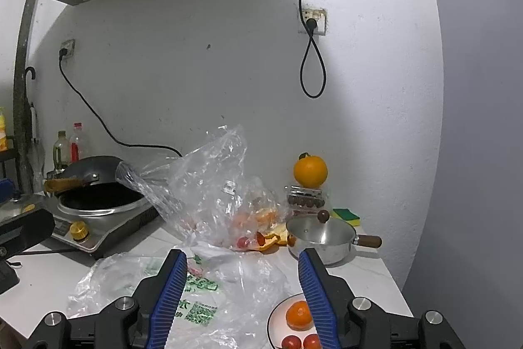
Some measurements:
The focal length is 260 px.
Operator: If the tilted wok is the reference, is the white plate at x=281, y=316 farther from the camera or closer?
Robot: closer
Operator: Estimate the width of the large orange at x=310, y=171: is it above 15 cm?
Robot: no
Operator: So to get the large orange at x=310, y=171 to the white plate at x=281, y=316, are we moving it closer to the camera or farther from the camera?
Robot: closer
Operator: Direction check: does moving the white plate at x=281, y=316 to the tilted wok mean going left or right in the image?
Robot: left
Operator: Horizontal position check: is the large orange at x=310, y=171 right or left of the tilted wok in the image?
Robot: right
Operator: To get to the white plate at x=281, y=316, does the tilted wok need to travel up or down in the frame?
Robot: down
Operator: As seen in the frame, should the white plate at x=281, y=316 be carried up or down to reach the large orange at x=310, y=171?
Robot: up
